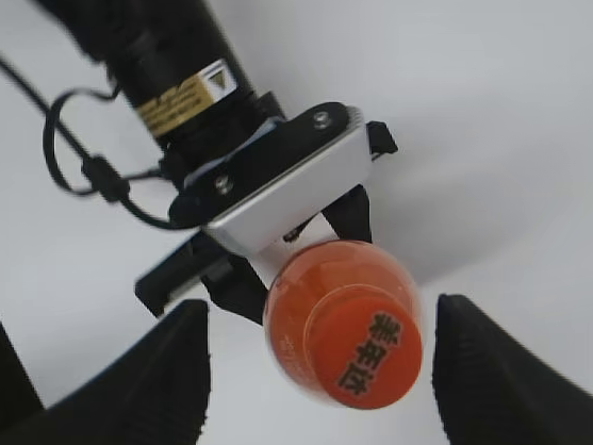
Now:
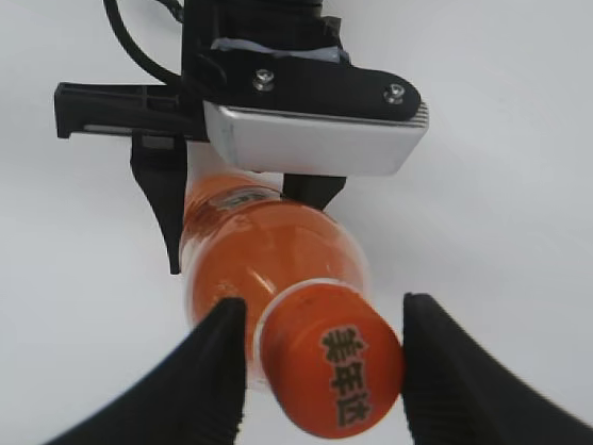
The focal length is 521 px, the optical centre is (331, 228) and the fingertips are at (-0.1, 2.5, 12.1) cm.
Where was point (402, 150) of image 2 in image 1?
[362, 150]
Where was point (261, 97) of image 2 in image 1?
[230, 197]
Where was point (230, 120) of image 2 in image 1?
[221, 228]
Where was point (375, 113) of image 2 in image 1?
[317, 143]
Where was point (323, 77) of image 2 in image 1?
[265, 148]
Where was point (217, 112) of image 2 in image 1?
[210, 229]
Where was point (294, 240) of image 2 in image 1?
[321, 276]
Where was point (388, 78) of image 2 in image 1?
[312, 112]
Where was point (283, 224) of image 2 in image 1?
[307, 268]
